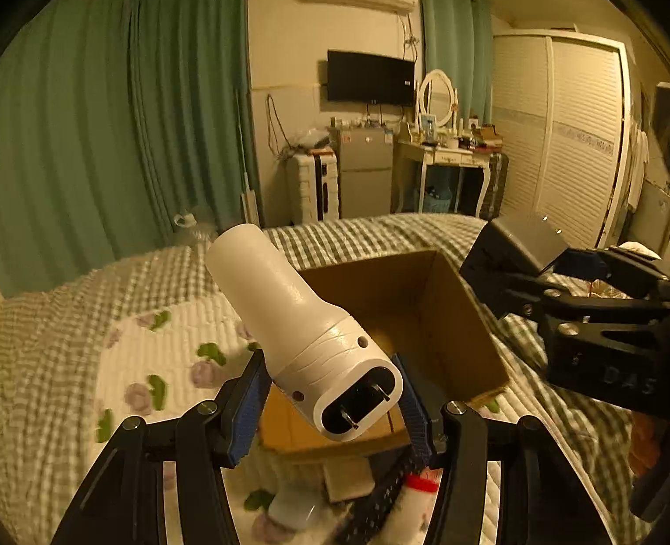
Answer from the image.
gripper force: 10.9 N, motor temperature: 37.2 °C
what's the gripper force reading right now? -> the gripper force is 10.9 N.
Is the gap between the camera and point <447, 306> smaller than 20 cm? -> No
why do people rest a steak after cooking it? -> so it keeps its juices
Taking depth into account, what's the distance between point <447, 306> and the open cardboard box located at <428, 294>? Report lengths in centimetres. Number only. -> 4.5
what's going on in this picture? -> a black gripper is holding a white pronged device over an open cardboard box on a bed, with a bedroom in the background.
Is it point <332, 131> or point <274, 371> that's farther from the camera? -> point <332, 131>
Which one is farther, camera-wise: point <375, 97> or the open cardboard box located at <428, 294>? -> point <375, 97>
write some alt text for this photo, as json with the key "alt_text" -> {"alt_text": "a black gripper holding a white cylindrical device with two metal prongs above an open cardboard box on a checkered bed"}
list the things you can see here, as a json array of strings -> ["white device with metal prongs", "black gripper", "cardboard box", "bed with checkered cover", "floral quilted mat", "green curtains", "wall-mounted tv", "small fridge", "white suitcase", "vanity table with oval mirror", "white wardrobe"]
